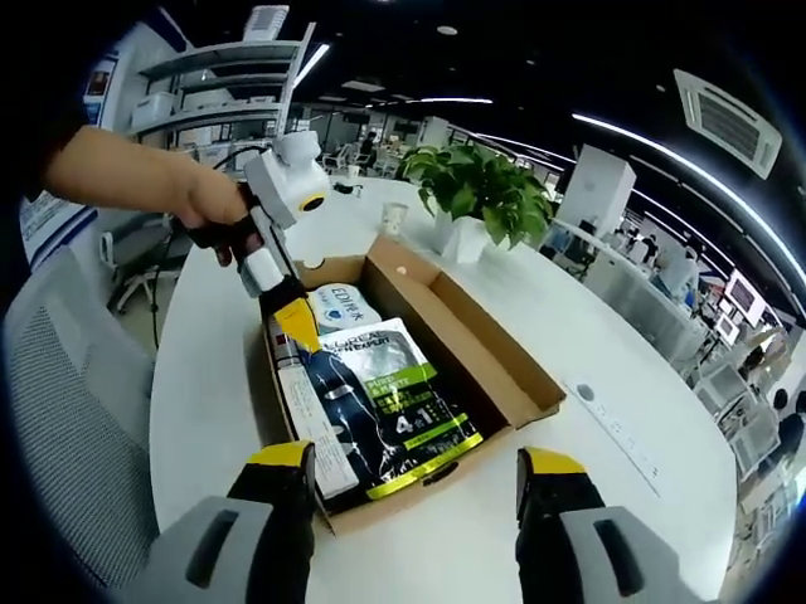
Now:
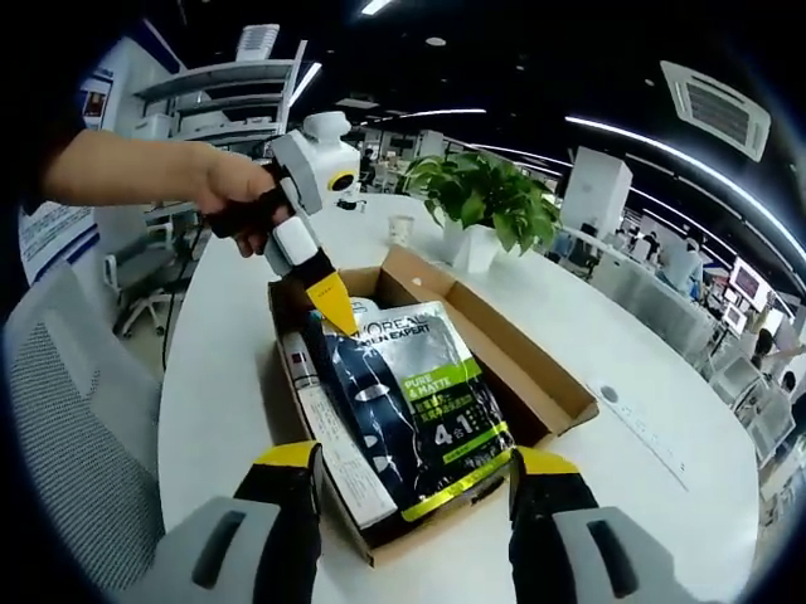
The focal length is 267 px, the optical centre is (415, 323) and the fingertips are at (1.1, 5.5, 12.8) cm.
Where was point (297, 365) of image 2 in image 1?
[281, 346]
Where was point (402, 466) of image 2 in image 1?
[366, 451]
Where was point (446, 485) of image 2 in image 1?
[409, 468]
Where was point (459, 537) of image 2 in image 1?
[419, 515]
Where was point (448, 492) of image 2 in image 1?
[412, 475]
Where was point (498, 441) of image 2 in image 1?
[459, 430]
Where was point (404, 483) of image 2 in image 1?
[369, 467]
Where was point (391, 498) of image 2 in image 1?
[354, 474]
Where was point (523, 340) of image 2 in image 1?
[501, 333]
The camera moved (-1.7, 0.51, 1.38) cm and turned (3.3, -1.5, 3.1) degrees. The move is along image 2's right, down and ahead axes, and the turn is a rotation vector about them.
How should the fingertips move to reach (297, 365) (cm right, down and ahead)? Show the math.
Match in image 1: (281, 346)
Lens distortion: small
Without the rotation = (281, 346) rotated by (-3.3, 1.5, -3.1) degrees = (291, 368)
Parallax in x = 291 − 297 = -6 px, too small to triangulate
Depth by eye ≈ 25.6 cm
Right of the camera ≈ -12.2 cm
Down from the camera ≈ 4.4 cm
From the fingertips = (right, down, depth) − fingertips = (-12.2, 4.4, 25.6) − (1.1, 5.5, 12.8) = (-13.3, -1.1, 12.8) cm
Between the fingers? no
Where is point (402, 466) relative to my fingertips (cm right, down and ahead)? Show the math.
Match in image 1: (366, 451)
Lens distortion: too large to triangulate
Depth by eye ≈ 15.7 cm
Right of the camera ≈ -0.8 cm
Down from the camera ≈ 9.4 cm
From the fingertips = (right, down, depth) − fingertips = (-0.8, 9.4, 15.7) − (1.1, 5.5, 12.8) = (-1.9, 3.9, 2.9) cm
Between the fingers? no
